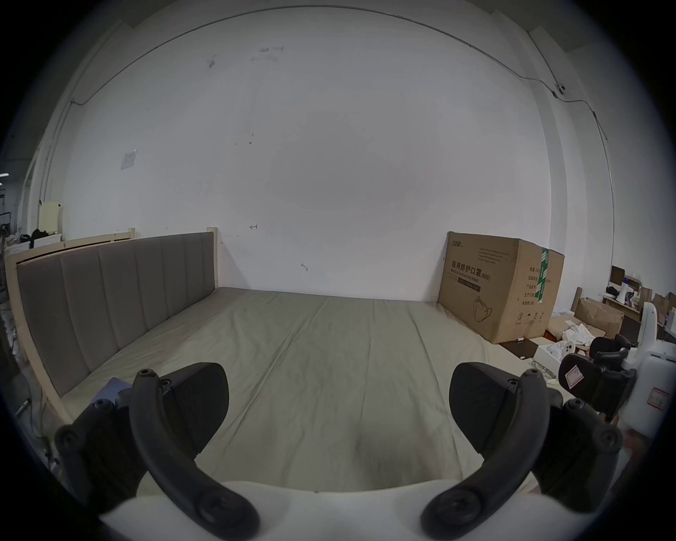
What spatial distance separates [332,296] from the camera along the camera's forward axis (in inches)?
48.40

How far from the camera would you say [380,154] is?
3.550 ft

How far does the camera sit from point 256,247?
45.72 inches

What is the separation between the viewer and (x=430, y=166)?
1104mm

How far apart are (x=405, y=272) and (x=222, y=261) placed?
3.916 feet

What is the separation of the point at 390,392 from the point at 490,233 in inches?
54.77

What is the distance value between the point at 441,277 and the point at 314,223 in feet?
3.033

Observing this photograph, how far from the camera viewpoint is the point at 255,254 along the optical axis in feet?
3.837

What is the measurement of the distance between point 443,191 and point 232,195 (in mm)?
1363

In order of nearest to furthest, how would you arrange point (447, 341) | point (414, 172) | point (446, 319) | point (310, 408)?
point (310, 408), point (447, 341), point (446, 319), point (414, 172)

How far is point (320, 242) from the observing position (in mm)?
1180

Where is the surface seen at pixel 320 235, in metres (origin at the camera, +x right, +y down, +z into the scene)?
(-0.106, -0.211, 1.172)

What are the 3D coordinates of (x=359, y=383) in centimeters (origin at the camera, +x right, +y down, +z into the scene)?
(5.8, 31.2, 50.3)

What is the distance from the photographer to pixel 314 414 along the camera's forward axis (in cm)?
38.1

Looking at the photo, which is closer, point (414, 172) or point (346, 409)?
point (346, 409)

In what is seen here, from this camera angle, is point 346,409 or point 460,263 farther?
point 460,263

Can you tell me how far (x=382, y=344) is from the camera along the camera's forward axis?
720 millimetres

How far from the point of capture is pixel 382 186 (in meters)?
1.127

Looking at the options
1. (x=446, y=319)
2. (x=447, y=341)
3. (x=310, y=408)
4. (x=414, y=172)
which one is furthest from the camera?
(x=414, y=172)

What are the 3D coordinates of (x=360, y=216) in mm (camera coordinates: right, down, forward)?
(131, -328, 1160)

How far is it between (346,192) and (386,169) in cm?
28.7

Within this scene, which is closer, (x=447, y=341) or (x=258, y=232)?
(x=447, y=341)

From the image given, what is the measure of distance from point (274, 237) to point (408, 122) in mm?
1159
